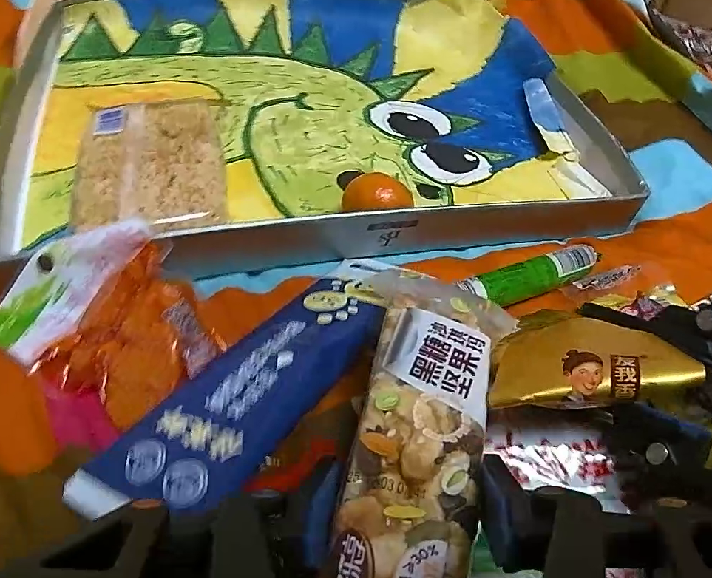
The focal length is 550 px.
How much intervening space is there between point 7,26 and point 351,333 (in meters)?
0.36

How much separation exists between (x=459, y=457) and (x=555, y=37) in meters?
0.44

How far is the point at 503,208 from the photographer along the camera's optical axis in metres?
0.26

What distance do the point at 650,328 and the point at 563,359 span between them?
0.107ft

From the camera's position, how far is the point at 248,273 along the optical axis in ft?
0.77

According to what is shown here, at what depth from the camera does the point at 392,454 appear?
131 millimetres

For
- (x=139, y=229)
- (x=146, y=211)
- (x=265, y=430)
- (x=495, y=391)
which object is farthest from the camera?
(x=146, y=211)

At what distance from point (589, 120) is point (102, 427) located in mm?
332

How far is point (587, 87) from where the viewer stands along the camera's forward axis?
390 mm

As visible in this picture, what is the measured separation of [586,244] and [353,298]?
0.16 metres

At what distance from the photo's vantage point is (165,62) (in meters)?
0.34

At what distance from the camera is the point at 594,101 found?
0.37m

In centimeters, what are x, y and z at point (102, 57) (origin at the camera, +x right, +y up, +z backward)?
(-17.7, 16.2, -32.7)

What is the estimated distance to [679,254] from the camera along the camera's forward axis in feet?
0.91

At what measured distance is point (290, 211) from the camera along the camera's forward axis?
271mm

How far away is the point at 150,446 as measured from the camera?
0.13 meters

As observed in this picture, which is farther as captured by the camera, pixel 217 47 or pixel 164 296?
pixel 217 47

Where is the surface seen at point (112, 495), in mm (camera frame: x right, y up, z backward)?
(-60, -48, -117)

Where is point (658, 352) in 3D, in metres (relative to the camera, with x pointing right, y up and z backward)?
(0.094, -0.018, -0.152)

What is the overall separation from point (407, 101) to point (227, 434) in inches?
11.11

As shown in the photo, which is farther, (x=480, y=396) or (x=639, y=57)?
(x=639, y=57)

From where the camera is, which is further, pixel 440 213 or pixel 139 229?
pixel 440 213

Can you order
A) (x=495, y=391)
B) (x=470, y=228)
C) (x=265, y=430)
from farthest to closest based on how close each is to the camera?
(x=470, y=228), (x=495, y=391), (x=265, y=430)
